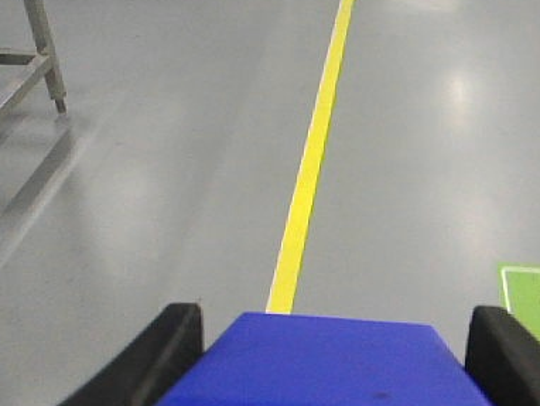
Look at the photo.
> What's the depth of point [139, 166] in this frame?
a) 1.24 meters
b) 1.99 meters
b
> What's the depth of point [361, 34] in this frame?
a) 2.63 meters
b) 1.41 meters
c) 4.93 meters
a
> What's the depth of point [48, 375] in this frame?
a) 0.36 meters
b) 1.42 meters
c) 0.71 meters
b
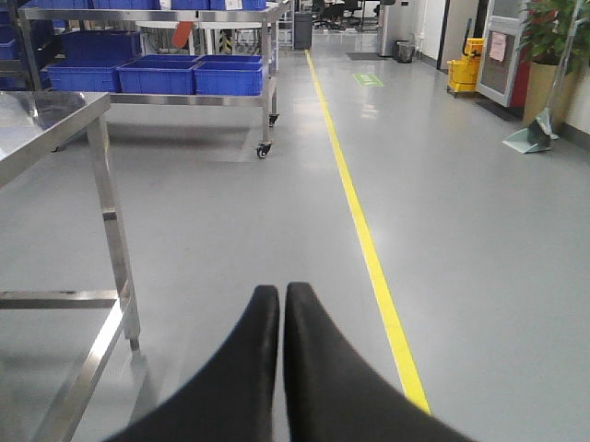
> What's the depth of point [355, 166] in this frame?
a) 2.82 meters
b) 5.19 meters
a
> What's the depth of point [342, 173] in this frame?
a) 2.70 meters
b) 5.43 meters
a
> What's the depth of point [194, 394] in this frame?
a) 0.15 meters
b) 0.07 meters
b
